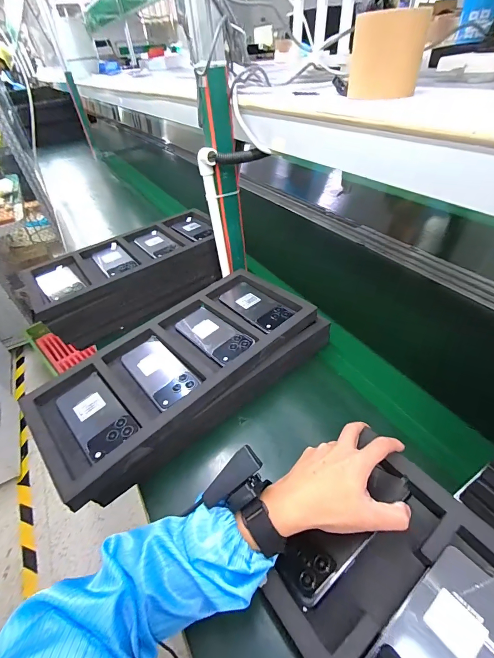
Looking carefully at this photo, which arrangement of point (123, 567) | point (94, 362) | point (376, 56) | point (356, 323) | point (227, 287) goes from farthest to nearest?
point (356, 323)
point (227, 287)
point (94, 362)
point (376, 56)
point (123, 567)

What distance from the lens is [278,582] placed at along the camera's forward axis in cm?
31.3

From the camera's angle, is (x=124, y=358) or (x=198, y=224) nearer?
(x=124, y=358)

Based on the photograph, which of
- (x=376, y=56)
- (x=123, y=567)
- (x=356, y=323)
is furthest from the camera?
(x=356, y=323)

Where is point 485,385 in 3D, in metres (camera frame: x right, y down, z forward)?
(0.435, 0.103, 0.565)

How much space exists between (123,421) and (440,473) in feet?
1.511

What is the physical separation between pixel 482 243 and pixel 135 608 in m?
1.200

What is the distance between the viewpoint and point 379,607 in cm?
30.1

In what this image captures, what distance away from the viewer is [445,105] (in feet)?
1.231

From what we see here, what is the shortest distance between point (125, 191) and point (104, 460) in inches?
57.00

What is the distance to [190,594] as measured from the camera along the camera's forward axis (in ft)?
0.962

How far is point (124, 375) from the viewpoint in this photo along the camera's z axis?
495 millimetres

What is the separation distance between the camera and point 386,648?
11.08 inches

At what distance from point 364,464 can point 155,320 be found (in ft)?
1.352

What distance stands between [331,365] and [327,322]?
0.266 feet

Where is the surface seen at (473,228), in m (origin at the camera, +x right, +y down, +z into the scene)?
(0.721, -0.320, 0.989)

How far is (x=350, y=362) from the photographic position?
57.0cm

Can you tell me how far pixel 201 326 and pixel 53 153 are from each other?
8.062 feet

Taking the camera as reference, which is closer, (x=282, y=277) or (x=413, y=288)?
(x=413, y=288)

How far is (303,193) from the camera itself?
6.674 feet

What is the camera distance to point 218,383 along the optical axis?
18.35 inches

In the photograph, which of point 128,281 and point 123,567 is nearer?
point 123,567

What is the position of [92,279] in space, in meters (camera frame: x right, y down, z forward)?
(-0.322, -0.102, 0.647)
